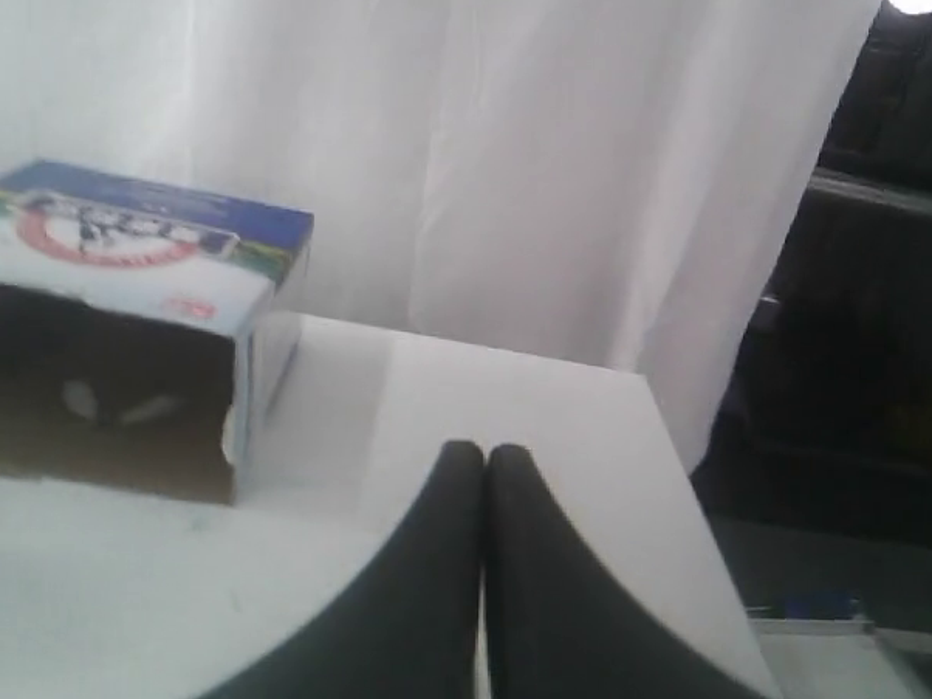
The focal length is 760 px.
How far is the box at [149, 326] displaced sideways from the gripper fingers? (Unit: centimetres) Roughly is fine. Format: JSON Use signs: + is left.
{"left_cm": 20}

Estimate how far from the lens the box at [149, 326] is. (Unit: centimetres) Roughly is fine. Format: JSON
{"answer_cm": 47}

